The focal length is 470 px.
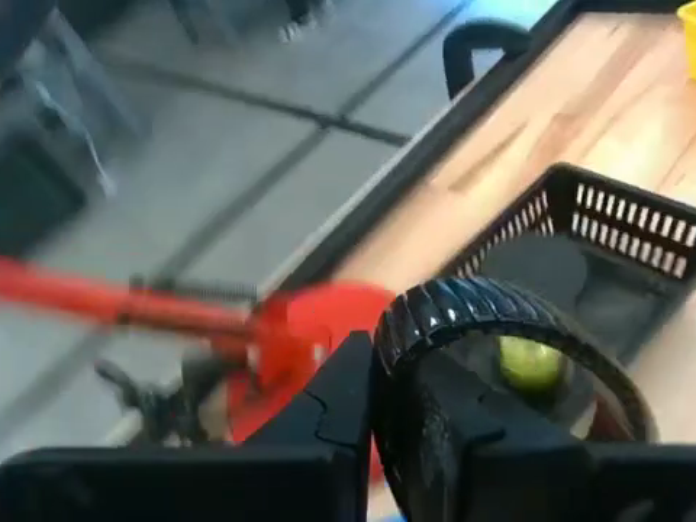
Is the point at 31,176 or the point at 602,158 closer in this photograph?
the point at 602,158

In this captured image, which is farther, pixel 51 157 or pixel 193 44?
pixel 193 44

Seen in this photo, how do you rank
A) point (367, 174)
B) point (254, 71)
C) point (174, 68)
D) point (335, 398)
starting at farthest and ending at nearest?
1. point (174, 68)
2. point (254, 71)
3. point (367, 174)
4. point (335, 398)

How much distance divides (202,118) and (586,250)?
2.769 m

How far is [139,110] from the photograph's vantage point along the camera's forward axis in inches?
123.03

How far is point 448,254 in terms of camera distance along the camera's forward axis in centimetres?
36.7

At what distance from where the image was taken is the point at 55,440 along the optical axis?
63.42 inches

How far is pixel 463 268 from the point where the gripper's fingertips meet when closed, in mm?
200

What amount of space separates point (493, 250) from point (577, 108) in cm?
28.0

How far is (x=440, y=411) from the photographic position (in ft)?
0.224

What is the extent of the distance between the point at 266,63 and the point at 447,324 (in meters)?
3.182

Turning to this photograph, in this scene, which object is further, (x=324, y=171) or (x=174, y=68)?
(x=174, y=68)

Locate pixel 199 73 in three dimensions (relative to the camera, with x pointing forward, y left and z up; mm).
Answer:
(3212, 1022, 1291)

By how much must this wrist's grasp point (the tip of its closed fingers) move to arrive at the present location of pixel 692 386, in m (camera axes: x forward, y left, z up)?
(0.144, -0.178, -0.048)

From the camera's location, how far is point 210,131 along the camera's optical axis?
2616mm

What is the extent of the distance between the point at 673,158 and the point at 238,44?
3458mm

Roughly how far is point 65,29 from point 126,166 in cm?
87.0

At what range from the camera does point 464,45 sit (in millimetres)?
515

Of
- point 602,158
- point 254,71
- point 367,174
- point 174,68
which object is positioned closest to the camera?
point 602,158

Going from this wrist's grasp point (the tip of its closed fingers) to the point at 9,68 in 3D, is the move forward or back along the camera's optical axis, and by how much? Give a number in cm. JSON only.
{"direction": "forward", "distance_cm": 10.1}

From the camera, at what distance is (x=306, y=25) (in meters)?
3.178

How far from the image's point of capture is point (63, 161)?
2928mm

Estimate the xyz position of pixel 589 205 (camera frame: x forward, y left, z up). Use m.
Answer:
(0.311, -0.159, 0.037)

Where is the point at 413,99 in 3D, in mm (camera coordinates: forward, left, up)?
(2153, -301, 738)

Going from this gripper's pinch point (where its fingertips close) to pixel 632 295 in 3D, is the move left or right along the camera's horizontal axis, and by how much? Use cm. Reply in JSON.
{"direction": "right", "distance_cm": 17.0}

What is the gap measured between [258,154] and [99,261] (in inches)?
35.61

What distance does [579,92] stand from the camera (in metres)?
0.442
